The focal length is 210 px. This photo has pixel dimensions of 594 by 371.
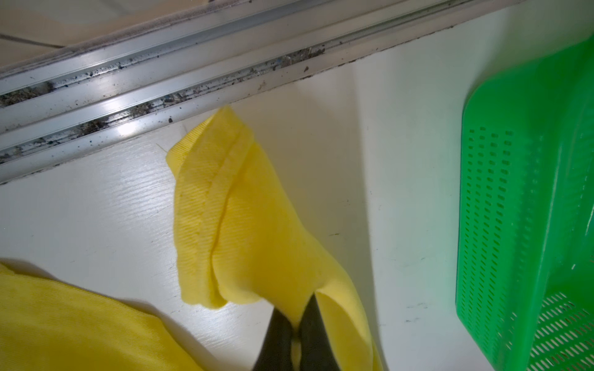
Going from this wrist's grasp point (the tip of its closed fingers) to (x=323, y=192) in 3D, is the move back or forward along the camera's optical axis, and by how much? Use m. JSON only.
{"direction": "forward", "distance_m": 0.111}

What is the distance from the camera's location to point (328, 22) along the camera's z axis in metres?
0.200

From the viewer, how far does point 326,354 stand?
6.1cm

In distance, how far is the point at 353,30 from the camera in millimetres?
186

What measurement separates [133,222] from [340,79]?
212 millimetres

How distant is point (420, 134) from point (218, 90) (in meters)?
0.195

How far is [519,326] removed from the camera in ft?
0.600

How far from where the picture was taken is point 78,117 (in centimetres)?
16.7

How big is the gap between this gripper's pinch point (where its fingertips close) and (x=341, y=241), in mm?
142

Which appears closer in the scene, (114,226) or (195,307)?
(114,226)

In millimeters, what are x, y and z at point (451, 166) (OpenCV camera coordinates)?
(168, -20, 225)

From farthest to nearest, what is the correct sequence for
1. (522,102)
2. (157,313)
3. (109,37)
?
(157,313) → (109,37) → (522,102)

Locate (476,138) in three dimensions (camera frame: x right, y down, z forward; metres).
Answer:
(0.167, -0.041, 0.192)

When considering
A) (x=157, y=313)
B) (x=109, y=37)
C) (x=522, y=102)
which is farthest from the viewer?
(x=157, y=313)

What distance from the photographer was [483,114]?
0.182 metres

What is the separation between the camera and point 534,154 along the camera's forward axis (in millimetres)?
142

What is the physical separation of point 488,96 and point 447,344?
0.346 m

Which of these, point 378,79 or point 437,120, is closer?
point 378,79

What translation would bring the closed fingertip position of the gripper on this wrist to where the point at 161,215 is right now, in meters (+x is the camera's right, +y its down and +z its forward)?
(-0.118, -0.026, 0.088)

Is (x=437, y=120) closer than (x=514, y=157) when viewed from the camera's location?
No

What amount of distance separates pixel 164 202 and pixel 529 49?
1.217 feet

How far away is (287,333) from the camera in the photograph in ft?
0.227

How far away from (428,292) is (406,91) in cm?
24.6

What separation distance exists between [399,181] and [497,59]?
140 millimetres

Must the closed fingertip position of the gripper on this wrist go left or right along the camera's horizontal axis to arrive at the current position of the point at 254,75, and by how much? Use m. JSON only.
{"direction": "left", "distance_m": 0.036}

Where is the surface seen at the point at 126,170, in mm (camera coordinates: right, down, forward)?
(-136, -11, 166)

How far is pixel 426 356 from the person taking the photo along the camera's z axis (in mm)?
324
